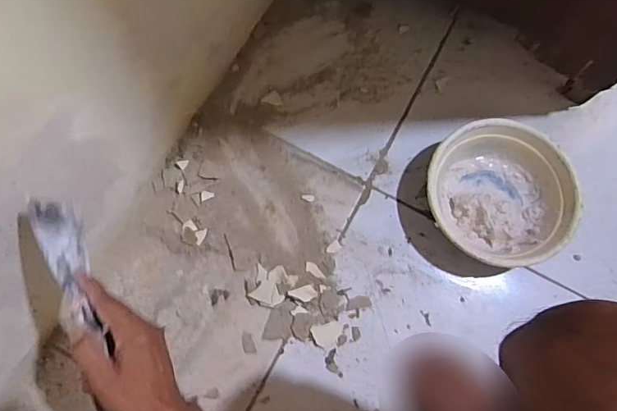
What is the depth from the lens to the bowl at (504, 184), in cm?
62.5
